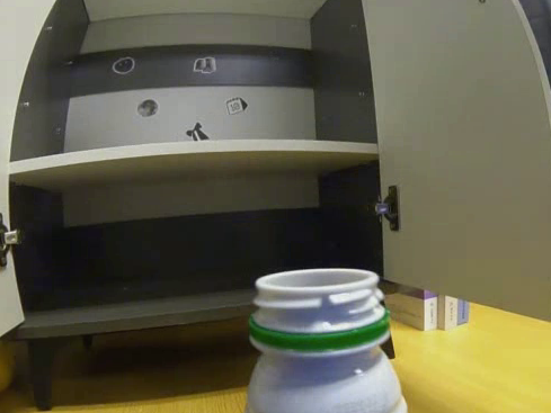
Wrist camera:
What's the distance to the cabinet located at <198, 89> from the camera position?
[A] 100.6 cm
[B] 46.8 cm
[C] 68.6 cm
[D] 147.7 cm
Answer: C
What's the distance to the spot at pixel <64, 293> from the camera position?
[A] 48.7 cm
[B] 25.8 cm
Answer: A
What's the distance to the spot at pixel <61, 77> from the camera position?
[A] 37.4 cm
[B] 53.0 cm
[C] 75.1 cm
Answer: B
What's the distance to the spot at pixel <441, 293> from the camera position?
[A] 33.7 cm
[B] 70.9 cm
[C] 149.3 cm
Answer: A
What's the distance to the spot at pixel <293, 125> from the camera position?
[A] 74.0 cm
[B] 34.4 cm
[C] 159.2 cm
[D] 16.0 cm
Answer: A
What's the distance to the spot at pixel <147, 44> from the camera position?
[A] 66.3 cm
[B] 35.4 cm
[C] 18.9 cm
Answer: A
